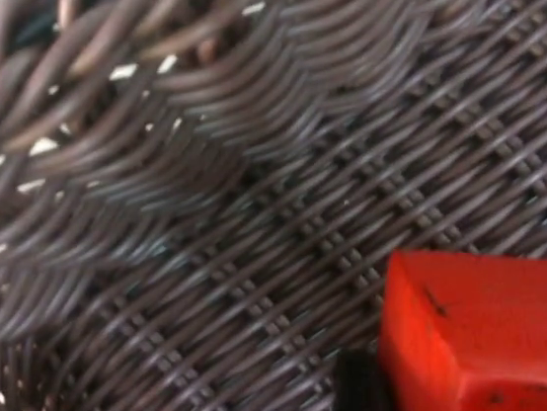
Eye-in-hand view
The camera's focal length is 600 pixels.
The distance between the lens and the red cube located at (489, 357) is 0.069m.
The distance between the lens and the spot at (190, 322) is 0.135m.
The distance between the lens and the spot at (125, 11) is 0.082m.
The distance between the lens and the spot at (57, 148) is 0.096m.
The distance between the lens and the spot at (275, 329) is 0.135m.
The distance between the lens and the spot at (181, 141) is 0.115m.
